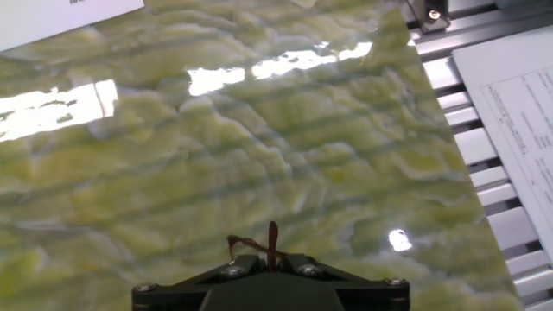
Nearer to camera: point (384,196), or point (334,17)? Tell me briefly. Point (384,196) sits closer.
how far is it point (213,228) to point (100,295)
No need to be exact. Tell me briefly. About 102 mm.
What's the camera's distance to point (269,138)? No need to be exact. Tell me briefly. Estimated at 360 mm.
Where along the depth axis is point (480,210), counting from the camera? No need to be exact. Tell me briefly. It's 348 mm away.
Checking: how far is point (21,276) from point (334,17)? No need to be exact. Tell me briefly. About 368 mm apart.
Depth of point (21,276) from the viewer? No need to be exact. Tell me briefly. Around 316 mm.
Distance from point (269,138) to point (480,210)? No need to be exact. Tell me briefly. That's roughly 199 mm.
Tell me how far into the scene point (100,295) sits, measured from the camera. No need to be exact. Tell me briefly. Somewhere near 314 mm.
